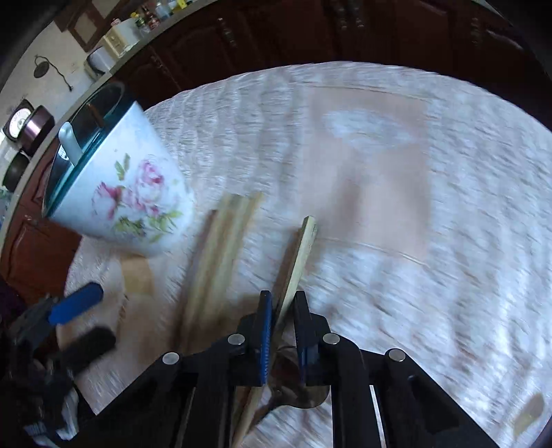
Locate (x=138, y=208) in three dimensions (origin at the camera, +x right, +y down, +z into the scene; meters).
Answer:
(-0.097, -0.025, 0.124)

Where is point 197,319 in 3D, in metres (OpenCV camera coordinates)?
(-0.055, 0.051, 0.131)

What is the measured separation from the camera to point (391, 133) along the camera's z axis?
13.2 cm

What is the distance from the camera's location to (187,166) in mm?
205

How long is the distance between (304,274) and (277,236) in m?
0.032

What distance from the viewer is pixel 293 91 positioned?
0.158 m

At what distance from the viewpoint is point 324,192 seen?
0.142 metres

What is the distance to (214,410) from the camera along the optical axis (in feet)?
0.144

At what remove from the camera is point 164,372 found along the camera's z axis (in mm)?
57

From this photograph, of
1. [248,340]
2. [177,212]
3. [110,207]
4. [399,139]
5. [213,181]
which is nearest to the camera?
[248,340]

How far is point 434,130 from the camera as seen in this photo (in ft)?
0.375

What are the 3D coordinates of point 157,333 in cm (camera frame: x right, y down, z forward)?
(-9.7, 7.2, 14.0)

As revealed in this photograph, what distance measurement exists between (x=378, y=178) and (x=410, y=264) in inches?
2.50

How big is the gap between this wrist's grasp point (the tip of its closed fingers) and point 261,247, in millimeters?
38

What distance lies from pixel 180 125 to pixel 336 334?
0.269 metres

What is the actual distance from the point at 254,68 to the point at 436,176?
2.579 ft

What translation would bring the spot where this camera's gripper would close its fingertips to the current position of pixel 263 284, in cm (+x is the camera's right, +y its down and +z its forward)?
(-1.0, -1.1, 0.2)

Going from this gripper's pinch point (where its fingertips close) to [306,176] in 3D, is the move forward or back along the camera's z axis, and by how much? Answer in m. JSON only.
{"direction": "forward", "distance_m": 0.022}

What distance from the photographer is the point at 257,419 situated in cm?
9.6

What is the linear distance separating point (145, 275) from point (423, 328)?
0.217m

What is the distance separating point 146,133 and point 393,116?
0.595 ft

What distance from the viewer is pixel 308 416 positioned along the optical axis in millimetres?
90

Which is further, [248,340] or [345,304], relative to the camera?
[345,304]

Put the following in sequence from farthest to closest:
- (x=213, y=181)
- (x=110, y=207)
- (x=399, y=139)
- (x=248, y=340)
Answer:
(x=213, y=181) → (x=399, y=139) → (x=110, y=207) → (x=248, y=340)

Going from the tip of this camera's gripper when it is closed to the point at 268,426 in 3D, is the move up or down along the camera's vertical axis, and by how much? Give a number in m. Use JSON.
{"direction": "down", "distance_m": 0.073}

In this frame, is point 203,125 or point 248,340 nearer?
point 248,340

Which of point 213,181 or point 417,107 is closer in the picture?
point 417,107
